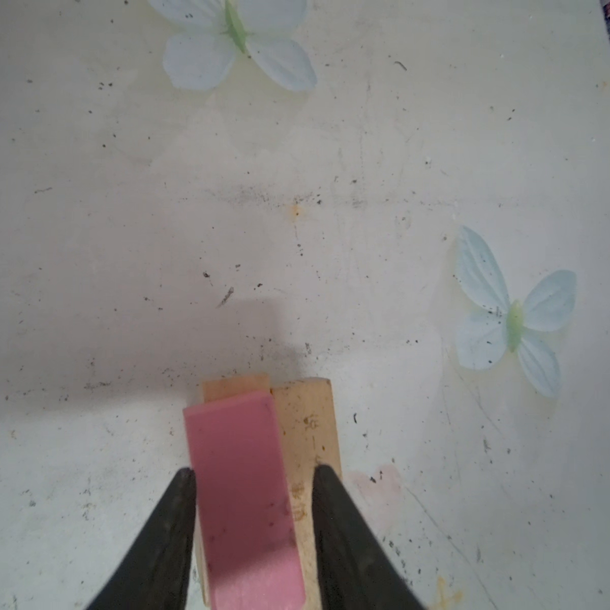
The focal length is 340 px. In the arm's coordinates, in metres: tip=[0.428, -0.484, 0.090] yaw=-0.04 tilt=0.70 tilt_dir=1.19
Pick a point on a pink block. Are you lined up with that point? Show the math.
Pink block: pixel (233, 426)
Going straight down, the gripper lands at: (242, 478)
Offset right in the picture ≈ -0.003 m
Offset up in the picture ≈ 0.014 m
Picture right, in the arm's axes = (cos(yaw), sin(yaw)) = (cos(-0.04), sin(-0.04)) = (0.999, -0.040)
Picture up, in the arm's axes = (-sin(yaw), cos(yaw)) = (0.040, 0.999)
Move = offset right · picture right + offset up · picture up = -0.003 · (0.999, -0.040) + 0.014 · (0.040, 0.999) = (-0.002, 0.014) m
New position = tip + move = (0.428, -0.484) + (-0.002, 0.014) = (0.426, -0.470) m
Length of the move = √((-0.002)² + 0.014²) = 0.014 m
Lined up (within 0.02 m)? 0.014 < 0.02, so yes
